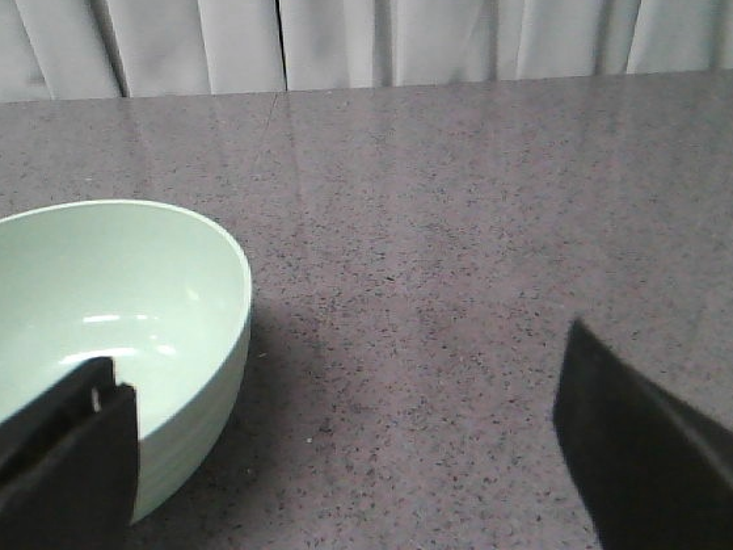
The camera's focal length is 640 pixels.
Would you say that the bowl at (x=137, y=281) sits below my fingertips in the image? No.
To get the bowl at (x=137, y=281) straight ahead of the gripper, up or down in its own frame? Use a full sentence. To aim directly at the bowl at (x=137, y=281), the end effector must shift, in its own frame, down.
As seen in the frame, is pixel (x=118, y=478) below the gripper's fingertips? Yes.
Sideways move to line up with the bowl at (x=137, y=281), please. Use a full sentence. Measured left/right from the fingertips, the bowl at (x=137, y=281) sits 0.121 m left.
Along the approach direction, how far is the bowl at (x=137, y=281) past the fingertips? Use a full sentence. For the fingertips to be even with the bowl at (x=137, y=281), the arm must advance 0.255 m.
